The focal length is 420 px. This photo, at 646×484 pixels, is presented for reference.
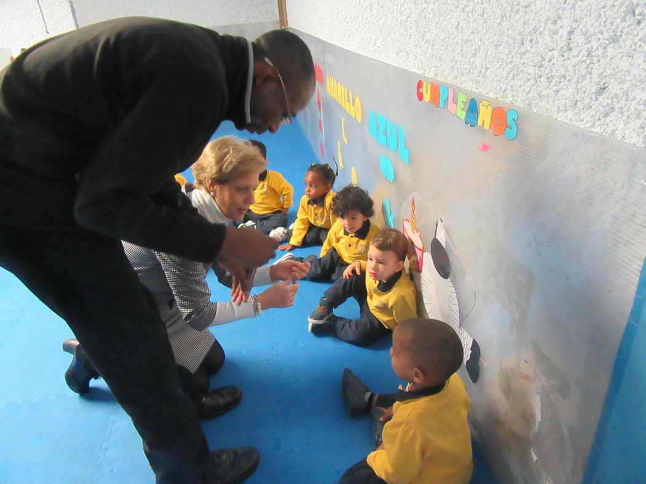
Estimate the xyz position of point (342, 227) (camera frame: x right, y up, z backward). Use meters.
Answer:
(0.10, 0.07, -2.09)

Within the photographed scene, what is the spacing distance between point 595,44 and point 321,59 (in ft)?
8.24

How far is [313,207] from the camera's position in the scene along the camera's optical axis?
2.43 metres

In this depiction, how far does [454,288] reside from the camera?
4.19 feet

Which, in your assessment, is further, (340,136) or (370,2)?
(340,136)

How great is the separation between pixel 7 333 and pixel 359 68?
2.01m

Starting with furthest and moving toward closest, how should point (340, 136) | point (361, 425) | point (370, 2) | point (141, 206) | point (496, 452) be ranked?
1. point (340, 136)
2. point (370, 2)
3. point (361, 425)
4. point (496, 452)
5. point (141, 206)

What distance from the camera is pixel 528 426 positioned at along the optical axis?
0.95 meters

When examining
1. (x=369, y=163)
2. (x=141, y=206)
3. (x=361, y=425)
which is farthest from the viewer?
(x=369, y=163)

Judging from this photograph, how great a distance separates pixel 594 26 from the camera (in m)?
0.61

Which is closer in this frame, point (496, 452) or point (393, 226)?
point (496, 452)

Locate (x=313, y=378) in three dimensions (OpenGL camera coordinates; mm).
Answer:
(-36, -507, -1552)

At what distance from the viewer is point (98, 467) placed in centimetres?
128

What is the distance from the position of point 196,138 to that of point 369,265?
3.71 ft

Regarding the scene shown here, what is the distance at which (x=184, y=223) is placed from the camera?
2.19 feet

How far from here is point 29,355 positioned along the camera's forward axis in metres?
1.75

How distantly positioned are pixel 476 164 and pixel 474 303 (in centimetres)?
38

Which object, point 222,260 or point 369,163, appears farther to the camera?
point 369,163

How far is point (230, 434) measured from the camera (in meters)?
1.36

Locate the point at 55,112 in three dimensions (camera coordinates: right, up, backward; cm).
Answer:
(-41, 20, -65)

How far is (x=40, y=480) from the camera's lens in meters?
1.26

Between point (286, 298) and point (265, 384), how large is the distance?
37cm

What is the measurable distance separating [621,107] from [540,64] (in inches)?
8.0
